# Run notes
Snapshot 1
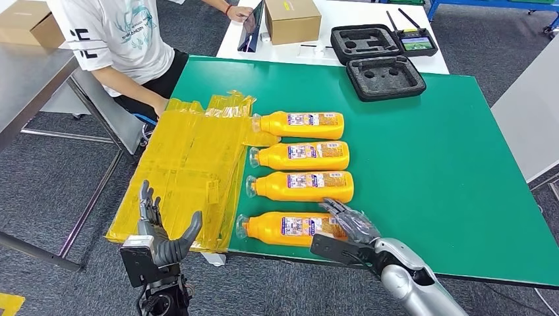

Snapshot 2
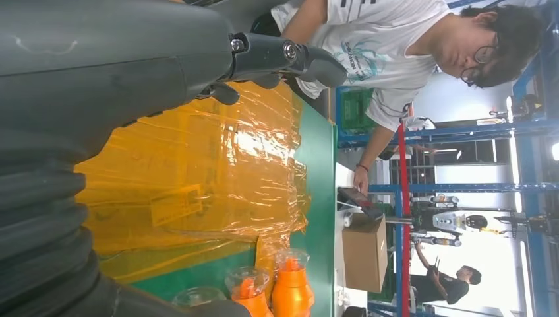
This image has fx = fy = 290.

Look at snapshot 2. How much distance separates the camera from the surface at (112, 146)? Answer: 25.5 cm.
